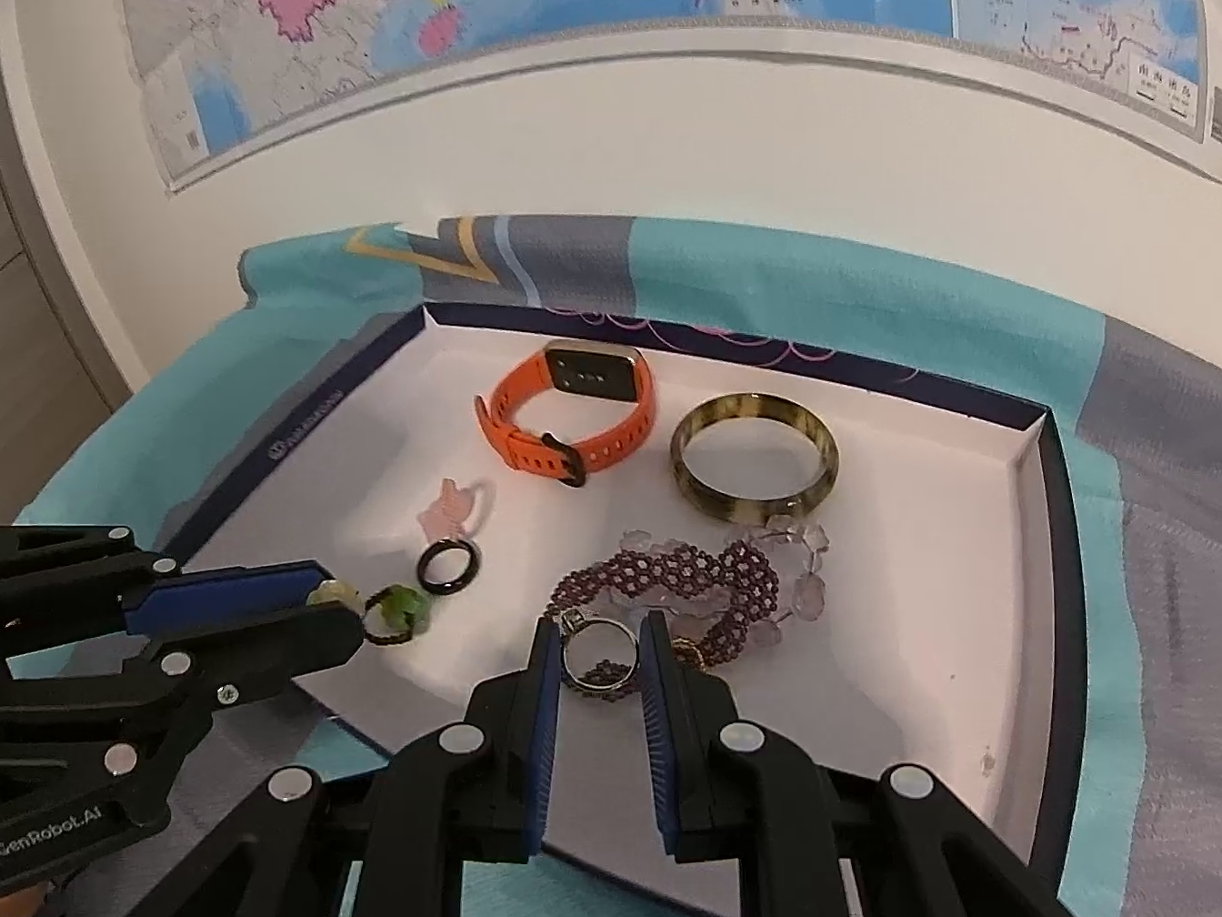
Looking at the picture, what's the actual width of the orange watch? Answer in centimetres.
6.7 cm
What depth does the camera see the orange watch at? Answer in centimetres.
22.7 cm
